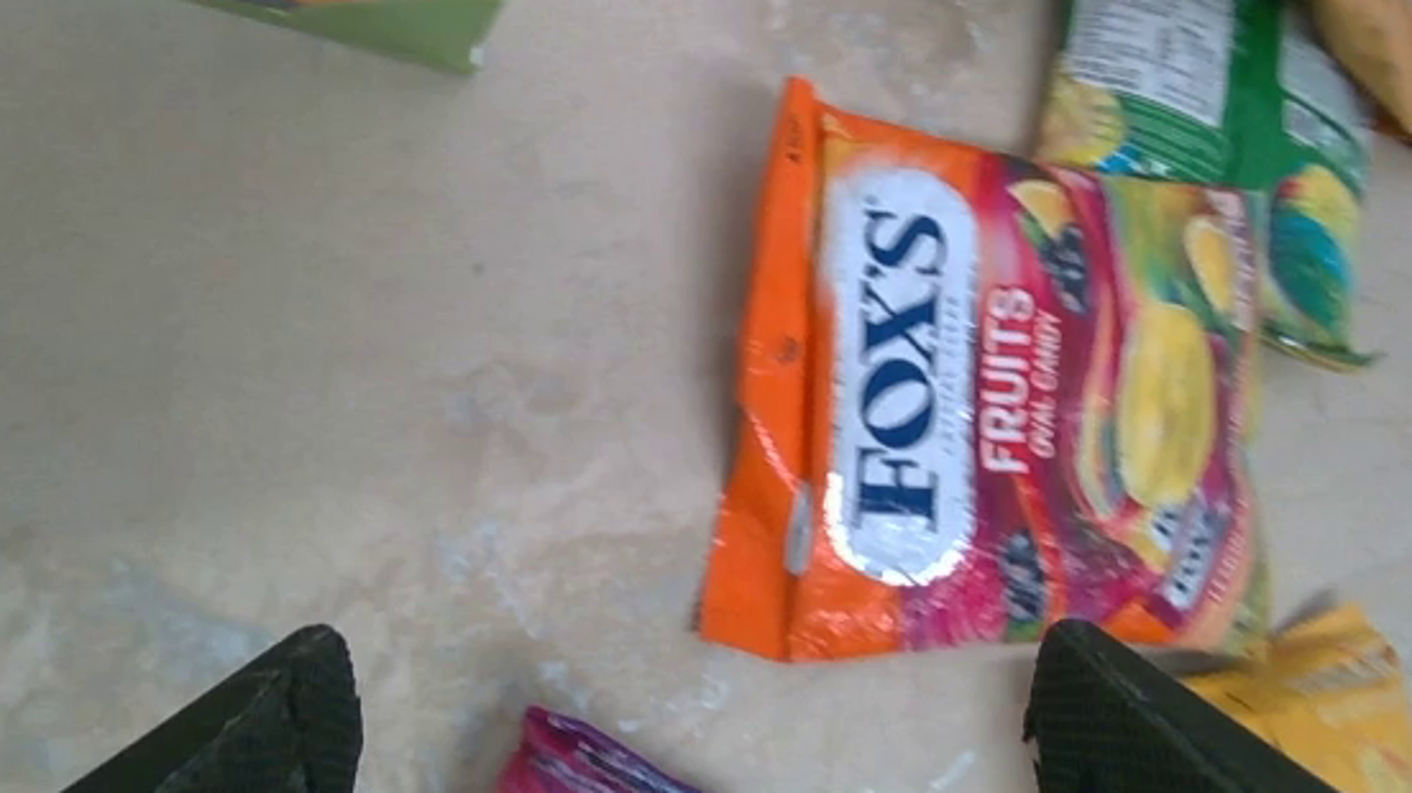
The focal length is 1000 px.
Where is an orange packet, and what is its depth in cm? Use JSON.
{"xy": [1001, 346], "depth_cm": 24.3}
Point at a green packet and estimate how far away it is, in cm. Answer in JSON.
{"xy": [1193, 67], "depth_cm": 30.1}
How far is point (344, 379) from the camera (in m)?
0.21
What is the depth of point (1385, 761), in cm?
26.6
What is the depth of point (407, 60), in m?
0.23
